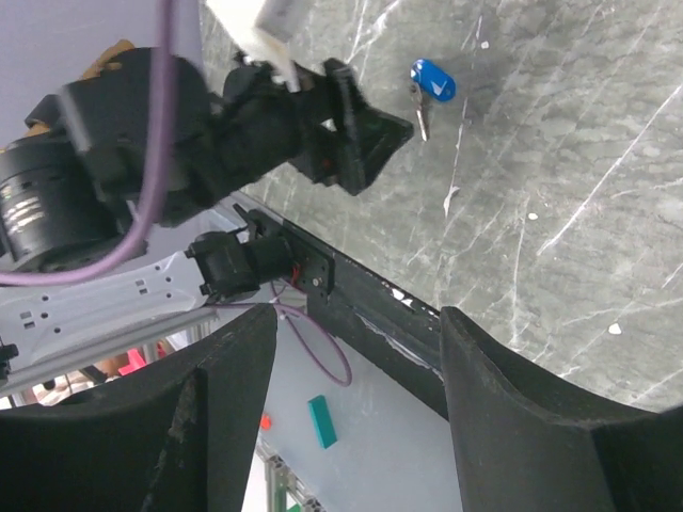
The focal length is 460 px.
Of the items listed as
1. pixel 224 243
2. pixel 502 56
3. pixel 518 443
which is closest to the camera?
pixel 518 443

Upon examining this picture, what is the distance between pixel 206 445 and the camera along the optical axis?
90mm

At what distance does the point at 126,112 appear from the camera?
22.6cm

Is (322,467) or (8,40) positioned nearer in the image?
(8,40)

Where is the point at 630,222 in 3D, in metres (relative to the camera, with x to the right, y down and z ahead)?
(0.203, -0.024, 0.310)

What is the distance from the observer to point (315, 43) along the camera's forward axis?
1.704ft

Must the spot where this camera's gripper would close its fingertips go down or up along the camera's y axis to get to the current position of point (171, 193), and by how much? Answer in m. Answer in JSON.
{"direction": "up", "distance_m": 0.054}

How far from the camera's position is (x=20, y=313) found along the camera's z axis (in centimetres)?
45.8

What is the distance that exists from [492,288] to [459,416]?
12.81 inches

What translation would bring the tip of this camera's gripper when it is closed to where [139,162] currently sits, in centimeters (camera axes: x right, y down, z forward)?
(-10.8, -6.6, 9.3)

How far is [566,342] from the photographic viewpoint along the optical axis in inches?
14.67

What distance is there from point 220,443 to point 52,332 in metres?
0.451

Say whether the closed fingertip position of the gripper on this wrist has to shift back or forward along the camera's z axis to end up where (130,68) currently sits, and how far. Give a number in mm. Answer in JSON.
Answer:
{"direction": "forward", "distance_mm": 81}

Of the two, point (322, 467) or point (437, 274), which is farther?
point (322, 467)

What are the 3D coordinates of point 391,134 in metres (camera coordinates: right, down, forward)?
(0.039, -0.096, 0.364)

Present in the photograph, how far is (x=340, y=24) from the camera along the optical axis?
0.480 meters

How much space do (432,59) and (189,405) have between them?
1.293 ft

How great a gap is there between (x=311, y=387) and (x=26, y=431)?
711mm

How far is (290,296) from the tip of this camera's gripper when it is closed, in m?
0.557

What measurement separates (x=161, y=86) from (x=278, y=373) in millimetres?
651

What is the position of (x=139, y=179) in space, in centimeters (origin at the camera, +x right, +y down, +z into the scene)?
(-10.9, -4.1, 25.8)

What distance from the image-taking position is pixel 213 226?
850 mm

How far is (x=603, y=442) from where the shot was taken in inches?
1.69

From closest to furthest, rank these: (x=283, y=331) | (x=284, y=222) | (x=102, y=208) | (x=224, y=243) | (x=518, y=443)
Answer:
(x=518, y=443), (x=102, y=208), (x=224, y=243), (x=284, y=222), (x=283, y=331)

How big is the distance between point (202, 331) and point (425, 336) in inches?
27.82

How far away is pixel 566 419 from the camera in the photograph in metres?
0.054

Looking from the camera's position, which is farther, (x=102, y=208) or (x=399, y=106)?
(x=399, y=106)
